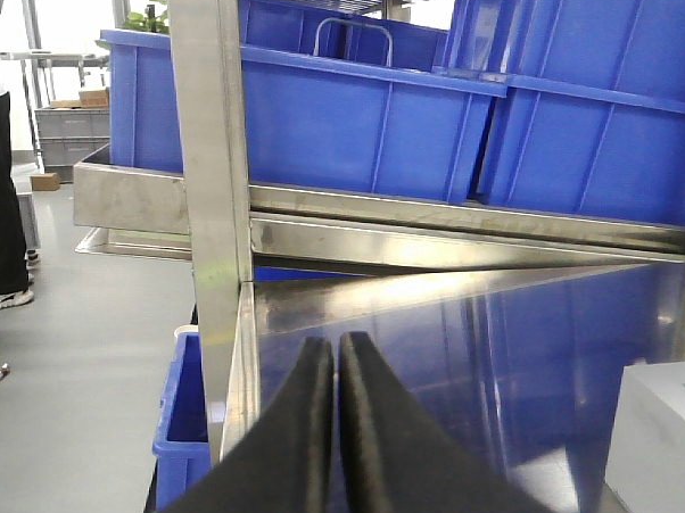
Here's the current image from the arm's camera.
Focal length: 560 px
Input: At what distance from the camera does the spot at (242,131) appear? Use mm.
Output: 577 mm
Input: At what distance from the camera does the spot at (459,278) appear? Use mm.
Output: 636 mm
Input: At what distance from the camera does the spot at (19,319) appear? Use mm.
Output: 2092 mm
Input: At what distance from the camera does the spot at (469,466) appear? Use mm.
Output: 72 mm
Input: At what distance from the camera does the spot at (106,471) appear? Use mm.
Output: 1384 mm
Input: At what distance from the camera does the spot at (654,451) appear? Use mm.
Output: 304 mm
